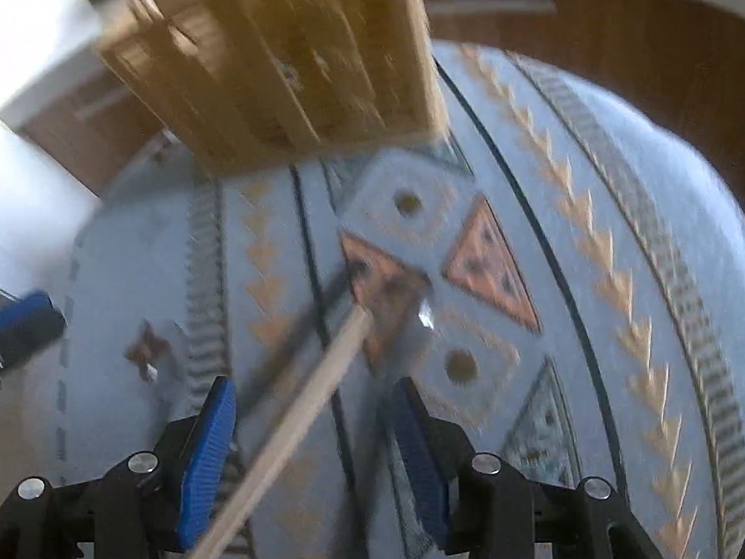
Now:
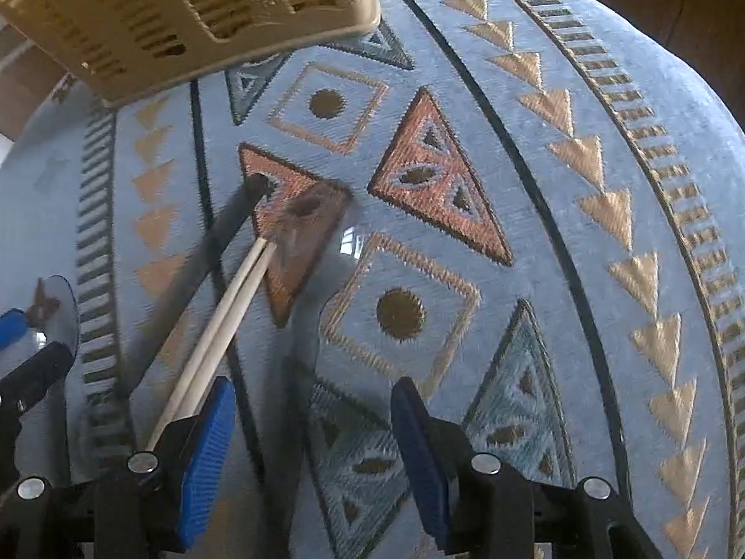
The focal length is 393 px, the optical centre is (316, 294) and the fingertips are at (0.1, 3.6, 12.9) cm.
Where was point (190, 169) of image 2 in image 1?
[297, 247]
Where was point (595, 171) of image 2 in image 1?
[606, 260]
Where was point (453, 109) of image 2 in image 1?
[503, 211]
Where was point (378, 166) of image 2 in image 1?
[447, 257]
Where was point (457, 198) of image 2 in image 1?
[504, 283]
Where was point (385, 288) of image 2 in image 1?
[451, 349]
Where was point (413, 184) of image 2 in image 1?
[473, 271]
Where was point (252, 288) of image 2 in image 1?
[351, 345]
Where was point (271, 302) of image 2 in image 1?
[368, 358]
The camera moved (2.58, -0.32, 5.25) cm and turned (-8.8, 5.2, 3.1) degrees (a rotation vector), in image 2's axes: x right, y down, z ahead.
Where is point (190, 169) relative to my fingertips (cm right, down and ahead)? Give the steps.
In image 1: (297, 247)
Lens distortion: too large to triangulate
Depth by eye ≈ 18.0 cm
Right of the camera ≈ -6.2 cm
Down from the camera ≈ -6.2 cm
From the fingertips = (right, down, depth) - fingertips = (-6.2, -6.2, 18.0) - (0.1, 3.6, 12.9) = (-6.3, -9.8, 5.1) cm
Is that point where the fingertips would close? no
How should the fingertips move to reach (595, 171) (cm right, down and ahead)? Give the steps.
In image 1: (606, 260)
Lens distortion: too large to triangulate
Depth by eye ≈ 12.5 cm
Right of the camera ≈ 11.5 cm
Down from the camera ≈ -5.1 cm
From the fingertips = (right, down, depth) - fingertips = (11.5, -5.1, 12.5) - (0.1, 3.6, 12.9) = (11.4, -8.7, -0.4) cm
Is that point where the fingertips would close? no
